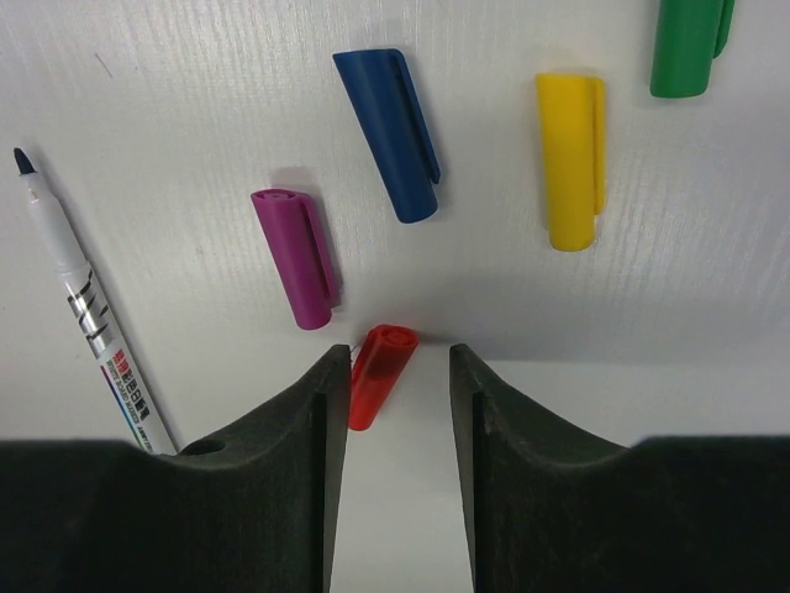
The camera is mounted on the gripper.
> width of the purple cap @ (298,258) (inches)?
approx. 0.6 inches
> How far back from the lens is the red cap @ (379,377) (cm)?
approx. 15.3 centimetres
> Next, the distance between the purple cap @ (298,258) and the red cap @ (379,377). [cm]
approx. 4.6 centimetres
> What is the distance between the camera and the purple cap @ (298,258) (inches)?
approx. 5.2 inches
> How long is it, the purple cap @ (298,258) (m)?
approx. 0.041 metres
